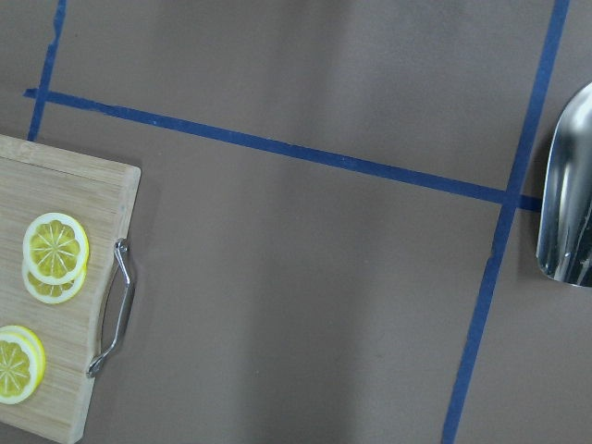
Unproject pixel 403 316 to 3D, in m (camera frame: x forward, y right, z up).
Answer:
(0.325, 0.081, -0.073)

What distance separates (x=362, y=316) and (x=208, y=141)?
18.8cm

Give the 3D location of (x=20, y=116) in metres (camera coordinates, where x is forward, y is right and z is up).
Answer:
(0.384, -0.249, 0.094)

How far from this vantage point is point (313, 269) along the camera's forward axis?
337 mm

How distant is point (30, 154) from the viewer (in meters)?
0.364

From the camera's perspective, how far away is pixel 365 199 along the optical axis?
330mm

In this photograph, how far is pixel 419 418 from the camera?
12.69 inches

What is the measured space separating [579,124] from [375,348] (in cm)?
21.0

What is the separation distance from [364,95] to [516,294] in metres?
0.186

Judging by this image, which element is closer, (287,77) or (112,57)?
(287,77)

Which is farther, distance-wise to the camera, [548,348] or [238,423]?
[238,423]

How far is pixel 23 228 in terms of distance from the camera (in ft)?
1.189

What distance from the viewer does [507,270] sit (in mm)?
313

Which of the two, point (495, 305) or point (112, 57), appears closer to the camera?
point (495, 305)

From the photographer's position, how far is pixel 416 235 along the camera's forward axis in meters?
0.324

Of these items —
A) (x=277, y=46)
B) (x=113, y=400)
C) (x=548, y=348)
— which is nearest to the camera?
(x=548, y=348)

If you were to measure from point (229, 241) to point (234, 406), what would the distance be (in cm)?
13.4

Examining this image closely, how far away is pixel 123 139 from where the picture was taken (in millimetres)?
365

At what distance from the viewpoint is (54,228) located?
350 millimetres

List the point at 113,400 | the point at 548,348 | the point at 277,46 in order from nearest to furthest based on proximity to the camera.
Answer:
the point at 548,348
the point at 277,46
the point at 113,400

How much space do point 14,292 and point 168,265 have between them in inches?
5.32

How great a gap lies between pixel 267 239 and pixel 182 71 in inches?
6.19

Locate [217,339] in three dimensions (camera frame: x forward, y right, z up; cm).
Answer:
(35.0, -6.5, -9.8)
